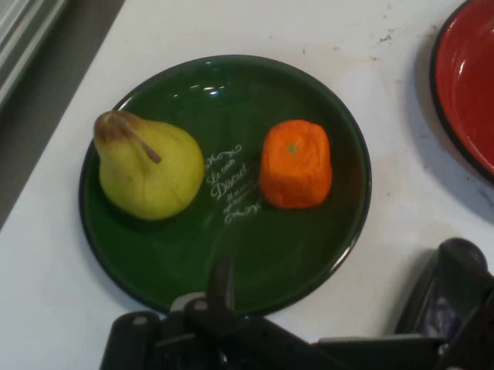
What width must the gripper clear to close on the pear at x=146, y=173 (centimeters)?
Roughly 7.7 cm.

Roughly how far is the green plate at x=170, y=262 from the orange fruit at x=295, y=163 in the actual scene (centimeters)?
Roughly 12.3 cm.

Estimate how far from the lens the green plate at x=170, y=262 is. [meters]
Roughly 0.362 m.

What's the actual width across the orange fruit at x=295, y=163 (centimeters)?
Roughly 5.3 cm.

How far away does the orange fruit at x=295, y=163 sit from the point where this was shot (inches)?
Roughly 13.3 in.

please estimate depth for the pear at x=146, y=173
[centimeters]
Roughly 32.1 cm.

